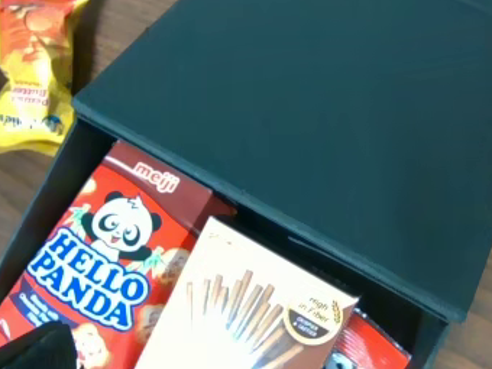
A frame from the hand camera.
- To look directly at the yellow packet at pixel <34, 3>, should a person sharing the camera's viewpoint turn right or left?
- left
- Suppose a half-photo thumbnail must exclude the yellow packet at pixel <34, 3>. Which half, right or left, should it show?
- right
- If the camera swivels sideways, in which direction, left or right, is the red Hello Panda packet at pixel <94, 282> lost before it is ever centred?
- right
- In pixel coordinates where y counts downward from the top row, which of the red Hello Panda packet at pixel <94, 282> or the yellow packet at pixel <34, 3> has the smaller y value?
- the yellow packet
